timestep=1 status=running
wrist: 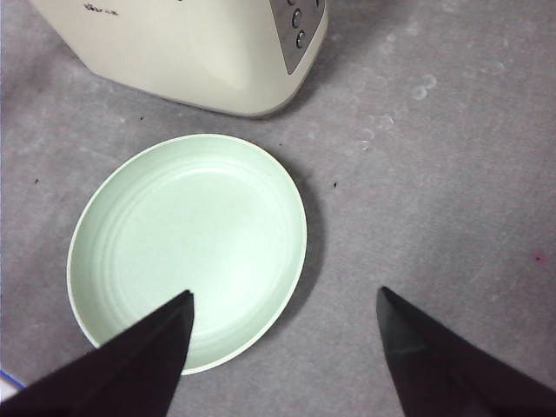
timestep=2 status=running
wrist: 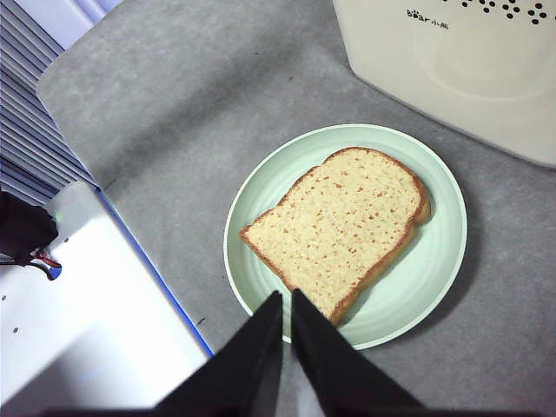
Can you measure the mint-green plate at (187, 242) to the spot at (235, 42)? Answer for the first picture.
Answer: About 17 cm
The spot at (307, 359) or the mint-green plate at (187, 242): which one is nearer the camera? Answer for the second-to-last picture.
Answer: The spot at (307, 359)
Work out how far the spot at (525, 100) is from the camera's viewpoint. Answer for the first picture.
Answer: About 34 cm
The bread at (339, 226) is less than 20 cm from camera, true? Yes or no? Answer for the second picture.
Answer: No
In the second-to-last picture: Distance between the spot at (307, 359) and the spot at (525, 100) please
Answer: About 29 cm
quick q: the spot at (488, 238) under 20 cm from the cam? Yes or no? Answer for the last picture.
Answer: No
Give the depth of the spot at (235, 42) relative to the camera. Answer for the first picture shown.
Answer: About 28 cm
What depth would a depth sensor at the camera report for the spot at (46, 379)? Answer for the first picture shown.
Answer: About 7 cm
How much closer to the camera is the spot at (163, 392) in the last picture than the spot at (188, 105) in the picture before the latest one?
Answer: 7 cm
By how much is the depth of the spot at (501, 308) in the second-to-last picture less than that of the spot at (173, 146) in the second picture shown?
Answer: 19 cm
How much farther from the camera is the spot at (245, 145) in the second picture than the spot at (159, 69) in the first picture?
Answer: 9 cm
